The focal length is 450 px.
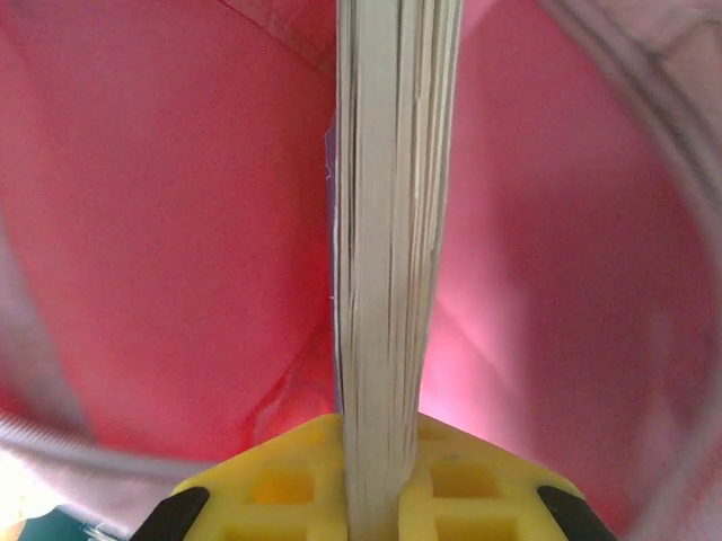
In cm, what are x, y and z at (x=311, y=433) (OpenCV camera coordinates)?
(-0.9, 2.8, 8.0)

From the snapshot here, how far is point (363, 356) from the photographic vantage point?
0.06 meters

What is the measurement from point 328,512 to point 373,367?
0.063 feet

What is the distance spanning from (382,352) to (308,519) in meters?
0.02

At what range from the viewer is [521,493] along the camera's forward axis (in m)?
0.06

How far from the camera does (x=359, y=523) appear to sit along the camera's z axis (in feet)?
0.21

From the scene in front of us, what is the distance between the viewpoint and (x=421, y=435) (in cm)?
7.8

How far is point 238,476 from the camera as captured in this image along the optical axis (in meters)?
0.07

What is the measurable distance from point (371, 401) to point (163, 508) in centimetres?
3.1

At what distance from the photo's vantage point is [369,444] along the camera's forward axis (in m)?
0.06

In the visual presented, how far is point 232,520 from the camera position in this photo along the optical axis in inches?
2.25

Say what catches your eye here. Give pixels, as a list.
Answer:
- book [389, 225]

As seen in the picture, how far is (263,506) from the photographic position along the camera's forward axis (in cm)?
5.9

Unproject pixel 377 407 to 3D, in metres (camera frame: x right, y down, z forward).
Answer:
(0.002, 0.018, 0.062)
